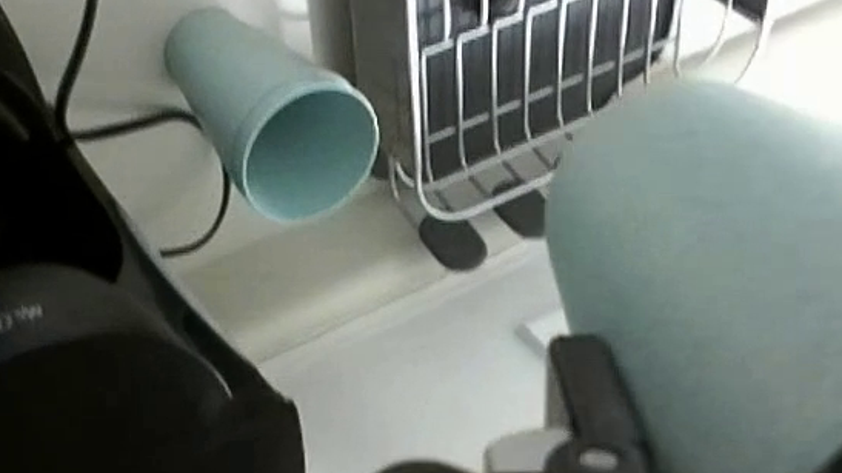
From this photo, how wide is the light blue cup seen at <288, 120>?
(a) 4.6 cm (b) 8.0 cm
-> (b)
